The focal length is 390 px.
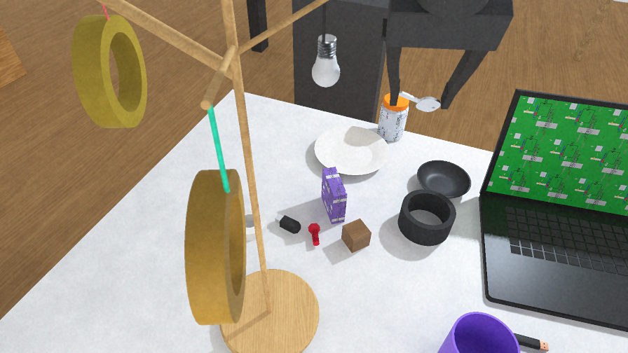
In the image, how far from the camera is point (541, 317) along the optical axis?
620 millimetres

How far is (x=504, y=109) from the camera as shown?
2.594 meters

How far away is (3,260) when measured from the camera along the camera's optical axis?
1.726 meters

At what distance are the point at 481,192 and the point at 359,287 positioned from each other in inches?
13.05

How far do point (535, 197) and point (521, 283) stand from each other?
0.201 m

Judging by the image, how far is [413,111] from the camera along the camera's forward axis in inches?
101.13

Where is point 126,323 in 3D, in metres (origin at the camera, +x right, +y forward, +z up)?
(-0.287, 0.604, -0.226)

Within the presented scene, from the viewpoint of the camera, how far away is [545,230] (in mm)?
727

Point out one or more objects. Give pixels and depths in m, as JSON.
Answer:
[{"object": "bulb", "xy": [326, 62], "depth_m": 0.360}, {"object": "plug", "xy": [288, 223], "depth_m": 0.722}, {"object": "laptop", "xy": [558, 209], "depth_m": 0.765}, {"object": "box", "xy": [333, 195], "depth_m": 0.693}]

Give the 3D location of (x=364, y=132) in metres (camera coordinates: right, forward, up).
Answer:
(0.119, 0.921, 0.102)

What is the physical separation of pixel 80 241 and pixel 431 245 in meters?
0.633

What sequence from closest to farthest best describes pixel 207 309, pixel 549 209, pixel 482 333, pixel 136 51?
pixel 207 309 → pixel 136 51 → pixel 482 333 → pixel 549 209

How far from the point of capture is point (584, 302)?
627mm

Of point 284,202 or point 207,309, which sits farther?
point 284,202

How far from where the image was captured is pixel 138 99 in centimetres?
41.9

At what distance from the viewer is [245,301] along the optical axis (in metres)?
0.617

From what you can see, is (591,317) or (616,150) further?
(616,150)

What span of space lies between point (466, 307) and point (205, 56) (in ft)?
1.802
